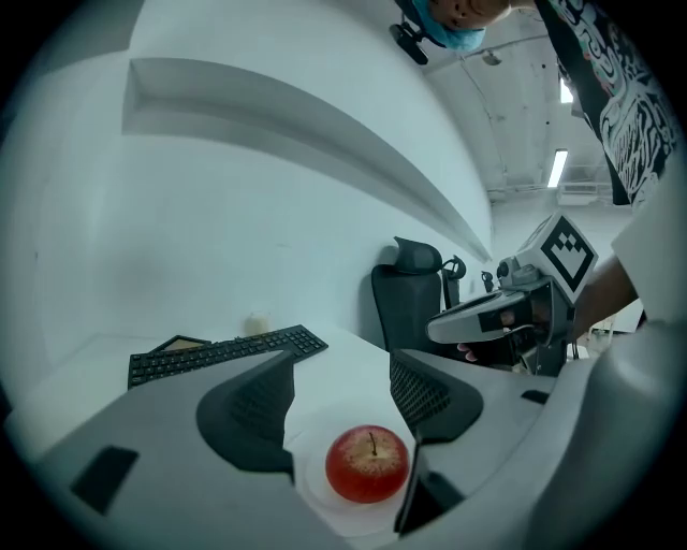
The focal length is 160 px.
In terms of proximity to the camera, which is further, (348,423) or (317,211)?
(317,211)

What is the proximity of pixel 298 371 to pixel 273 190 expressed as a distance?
516mm

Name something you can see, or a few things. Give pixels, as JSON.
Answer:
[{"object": "small white plate", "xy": [309, 491]}, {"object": "red apple", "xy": [367, 465]}]

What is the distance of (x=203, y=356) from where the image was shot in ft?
0.825

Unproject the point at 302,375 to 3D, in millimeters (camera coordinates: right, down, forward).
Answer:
(-88, 216, 309)

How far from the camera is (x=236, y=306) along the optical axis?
0.420m

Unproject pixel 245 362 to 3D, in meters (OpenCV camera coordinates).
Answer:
(-0.046, 0.041, 0.064)

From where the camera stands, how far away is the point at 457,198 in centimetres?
105.2

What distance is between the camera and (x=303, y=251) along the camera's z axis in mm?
539

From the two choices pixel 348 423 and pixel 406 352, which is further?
pixel 348 423

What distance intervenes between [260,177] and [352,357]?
59.6 centimetres

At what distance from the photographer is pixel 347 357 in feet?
1.321

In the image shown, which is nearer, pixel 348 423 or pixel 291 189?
pixel 348 423

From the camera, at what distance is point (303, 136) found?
0.494 meters

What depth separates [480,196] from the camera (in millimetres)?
1777

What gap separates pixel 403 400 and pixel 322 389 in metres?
0.268

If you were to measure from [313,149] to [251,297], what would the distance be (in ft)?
1.880

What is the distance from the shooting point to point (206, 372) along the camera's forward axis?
0.159 ft
